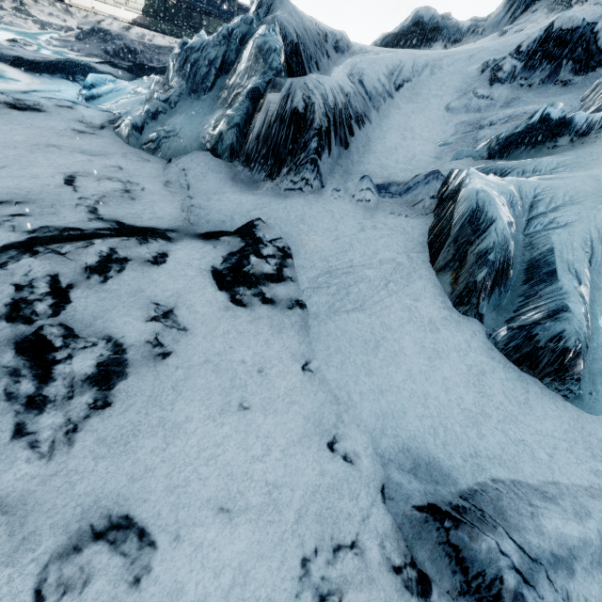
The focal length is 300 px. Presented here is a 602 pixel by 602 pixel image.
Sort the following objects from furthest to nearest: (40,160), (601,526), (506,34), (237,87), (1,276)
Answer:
(506,34) > (237,87) > (40,160) > (1,276) > (601,526)

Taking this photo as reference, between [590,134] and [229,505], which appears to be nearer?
[229,505]

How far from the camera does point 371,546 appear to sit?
3.23 m

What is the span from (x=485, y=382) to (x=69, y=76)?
20.3m

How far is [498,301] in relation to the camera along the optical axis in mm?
5293

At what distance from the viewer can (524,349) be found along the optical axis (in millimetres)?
4668

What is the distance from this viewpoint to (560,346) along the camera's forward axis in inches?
171

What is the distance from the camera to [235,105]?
9180mm

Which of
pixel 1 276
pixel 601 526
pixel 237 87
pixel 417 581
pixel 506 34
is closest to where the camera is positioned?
pixel 417 581

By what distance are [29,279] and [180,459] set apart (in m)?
3.38

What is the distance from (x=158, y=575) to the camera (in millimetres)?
2684

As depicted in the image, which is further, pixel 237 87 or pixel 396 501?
pixel 237 87

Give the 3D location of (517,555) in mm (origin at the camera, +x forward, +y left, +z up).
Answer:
(3090, -2226, -2612)

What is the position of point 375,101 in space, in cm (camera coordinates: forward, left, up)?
(980, -244, 651)

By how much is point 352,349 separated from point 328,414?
121cm

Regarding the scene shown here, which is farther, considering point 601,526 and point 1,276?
point 1,276

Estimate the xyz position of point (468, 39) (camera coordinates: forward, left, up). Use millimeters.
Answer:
(16922, -9439, 14727)

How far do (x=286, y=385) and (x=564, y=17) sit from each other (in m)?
14.0

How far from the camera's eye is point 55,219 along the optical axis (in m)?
5.79

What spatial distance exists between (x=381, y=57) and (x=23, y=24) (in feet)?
85.7

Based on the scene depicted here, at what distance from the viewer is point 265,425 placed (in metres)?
3.98

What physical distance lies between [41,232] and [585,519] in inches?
349

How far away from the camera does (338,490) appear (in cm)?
358
